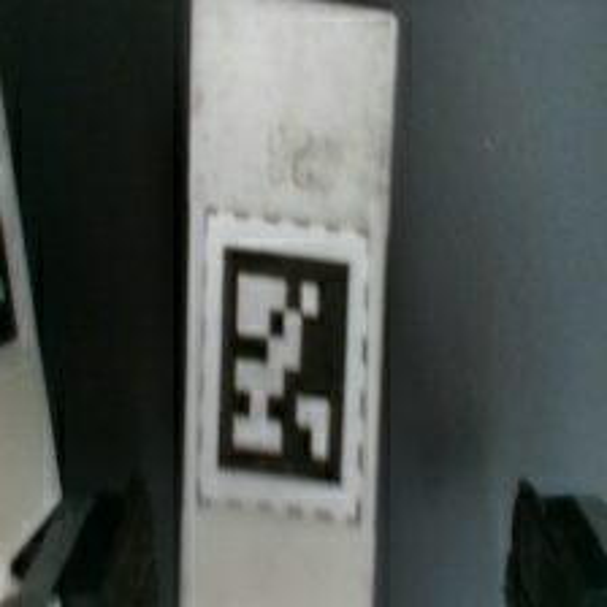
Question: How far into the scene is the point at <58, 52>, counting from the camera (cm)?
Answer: around 9.5 cm

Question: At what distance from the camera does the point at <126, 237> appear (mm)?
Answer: around 97 mm

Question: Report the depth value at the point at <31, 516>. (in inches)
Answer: around 3.6 in

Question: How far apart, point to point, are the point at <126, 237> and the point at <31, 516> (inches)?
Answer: around 1.5 in

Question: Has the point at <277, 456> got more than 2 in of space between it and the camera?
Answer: yep

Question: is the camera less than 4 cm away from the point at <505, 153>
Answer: nope

